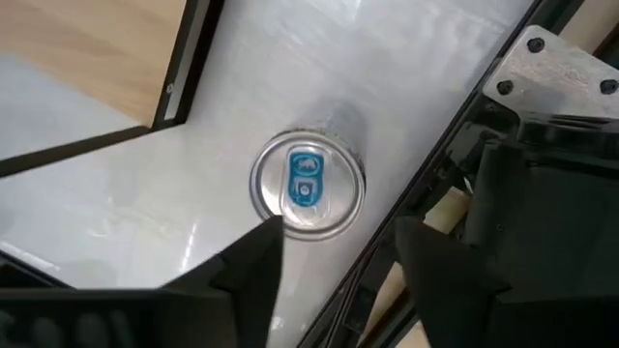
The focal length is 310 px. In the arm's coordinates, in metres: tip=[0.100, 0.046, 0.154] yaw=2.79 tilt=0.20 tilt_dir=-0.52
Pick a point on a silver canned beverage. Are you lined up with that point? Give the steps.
Silver canned beverage: at (308, 174)
Going straight down, the gripper lands at: (350, 199)
Error right in the picture ≈ -0.019 m
Error up in the picture ≈ 0.010 m
Picture right, in the arm's axes = (cos(yaw), sin(yaw)) = (cos(2.79), sin(2.79)) = (-0.939, 0.344)
Picture up, in the arm's axes = (-sin(yaw), cos(yaw)) = (-0.344, -0.939)
Move = error right × picture right + error up × picture up = -0.019 × (-0.939, 0.344) + 0.010 × (-0.344, -0.939) = (0.014, -0.016) m
Target = tip + move = (0.100, 0.046) + (0.014, -0.016) = (0.114, 0.030) m
Length of the move = √(0.014² + (-0.016)²) = 0.021 m
Lined up (within 0.02 m)? 0.021 ≥ 0.02, so no
